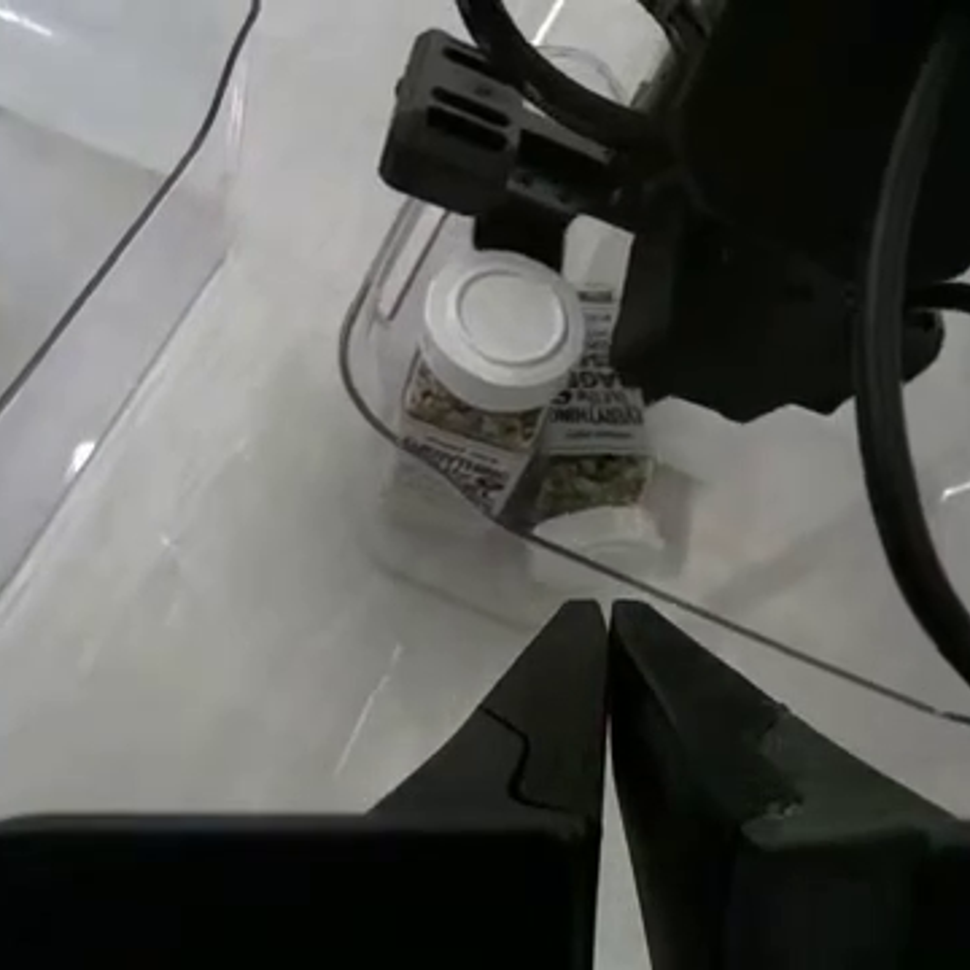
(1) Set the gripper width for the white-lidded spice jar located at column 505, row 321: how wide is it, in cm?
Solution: 3.7
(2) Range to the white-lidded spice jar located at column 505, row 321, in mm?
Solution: 234
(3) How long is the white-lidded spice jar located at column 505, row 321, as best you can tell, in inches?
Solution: 2.5
